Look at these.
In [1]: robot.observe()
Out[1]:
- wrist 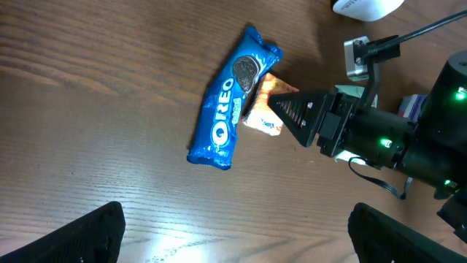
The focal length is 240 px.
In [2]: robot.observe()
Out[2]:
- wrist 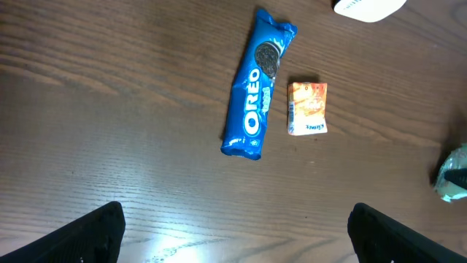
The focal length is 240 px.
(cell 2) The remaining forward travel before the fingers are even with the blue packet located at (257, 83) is 0.23 meters.
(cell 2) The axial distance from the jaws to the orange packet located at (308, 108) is 0.24 meters.
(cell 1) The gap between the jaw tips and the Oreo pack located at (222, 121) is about 0.21 meters.
